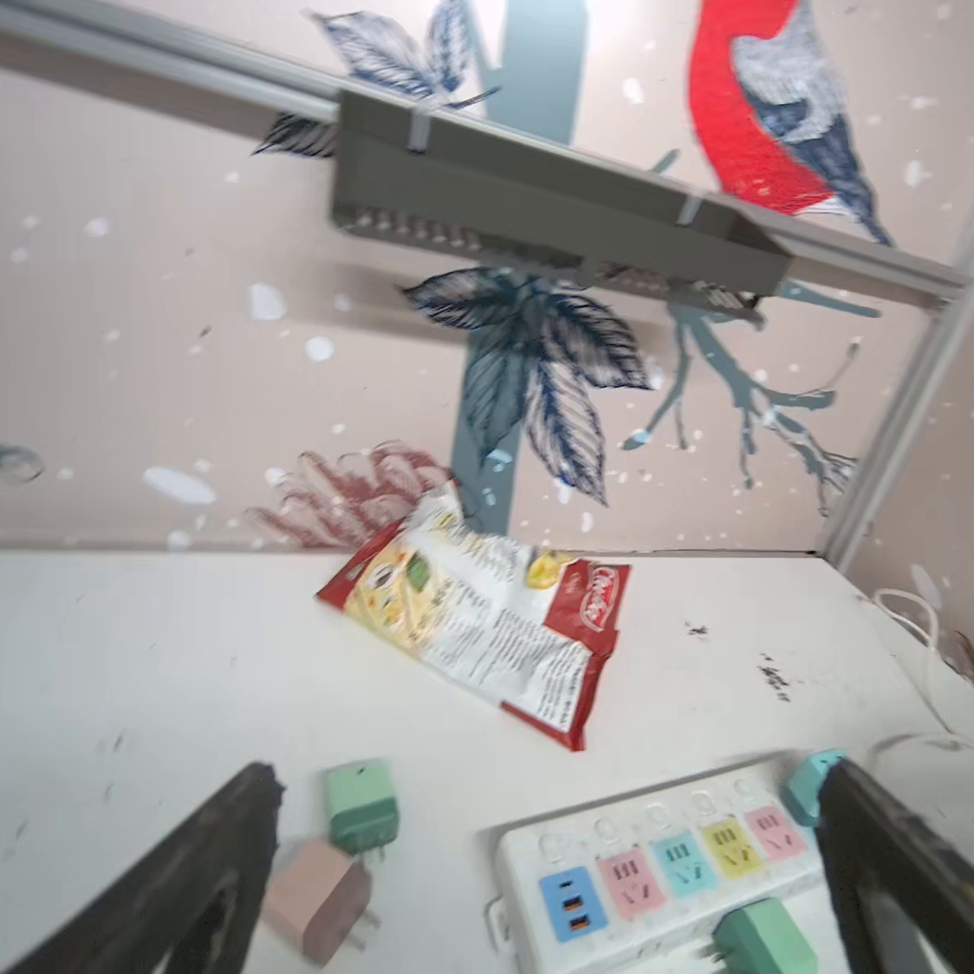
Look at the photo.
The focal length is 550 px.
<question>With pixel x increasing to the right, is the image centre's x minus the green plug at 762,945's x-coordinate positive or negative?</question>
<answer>negative</answer>
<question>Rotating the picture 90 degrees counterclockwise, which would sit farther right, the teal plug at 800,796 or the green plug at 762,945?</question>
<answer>the green plug</answer>
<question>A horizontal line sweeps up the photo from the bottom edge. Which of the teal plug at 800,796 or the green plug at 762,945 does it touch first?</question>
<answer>the green plug</answer>
